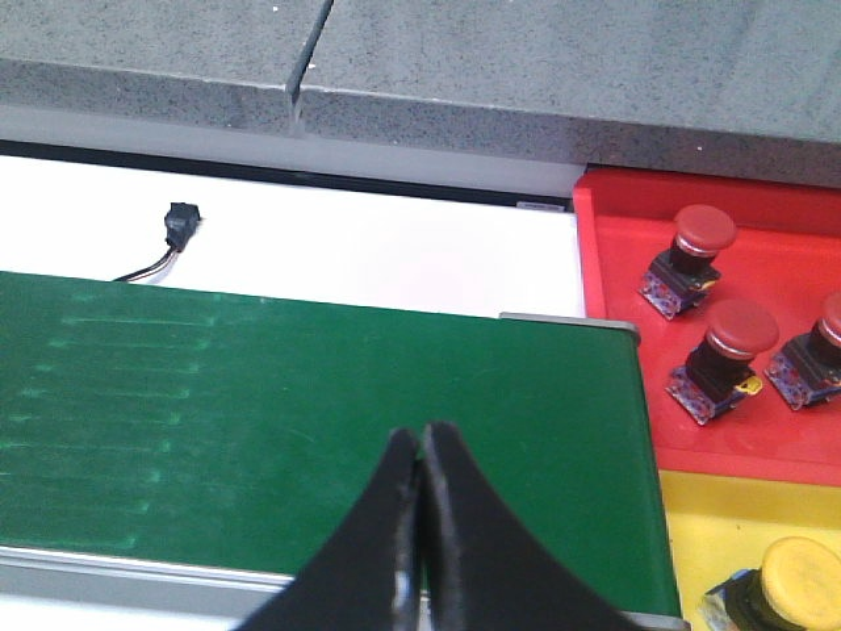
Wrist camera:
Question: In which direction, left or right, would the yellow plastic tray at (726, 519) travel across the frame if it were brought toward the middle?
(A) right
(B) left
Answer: B

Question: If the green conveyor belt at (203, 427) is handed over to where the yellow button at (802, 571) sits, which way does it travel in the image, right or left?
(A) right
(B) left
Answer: A

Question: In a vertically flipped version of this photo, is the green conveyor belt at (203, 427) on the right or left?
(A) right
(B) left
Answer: B

